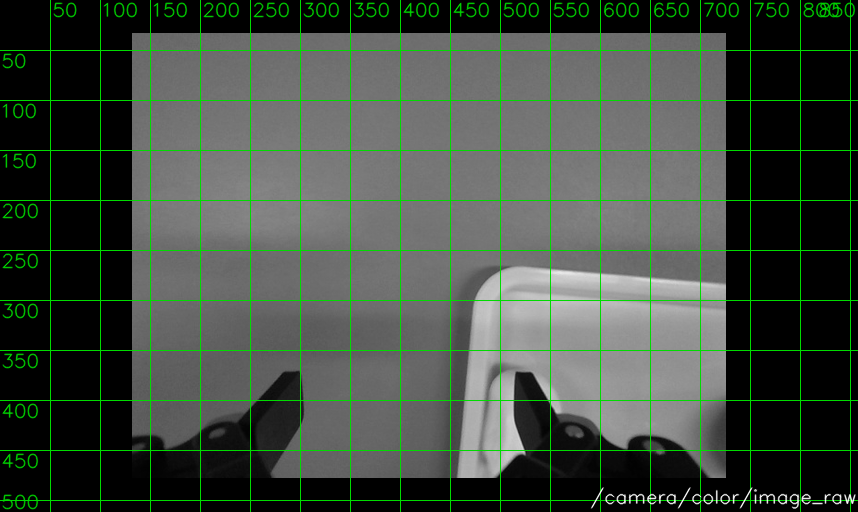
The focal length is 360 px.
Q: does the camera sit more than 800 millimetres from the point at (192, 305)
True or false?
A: false
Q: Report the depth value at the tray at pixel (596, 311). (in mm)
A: around 308 millimetres
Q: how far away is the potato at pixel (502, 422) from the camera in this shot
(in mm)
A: around 298 millimetres
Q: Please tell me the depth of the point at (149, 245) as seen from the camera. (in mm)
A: around 329 millimetres
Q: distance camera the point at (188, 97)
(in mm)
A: around 317 millimetres
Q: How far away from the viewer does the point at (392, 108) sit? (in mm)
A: around 304 millimetres
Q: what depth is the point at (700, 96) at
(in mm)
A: around 289 millimetres
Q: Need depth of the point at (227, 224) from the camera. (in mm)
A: around 322 millimetres
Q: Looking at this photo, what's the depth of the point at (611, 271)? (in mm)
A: around 304 millimetres
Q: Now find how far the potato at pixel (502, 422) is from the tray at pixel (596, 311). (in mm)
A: around 123 millimetres
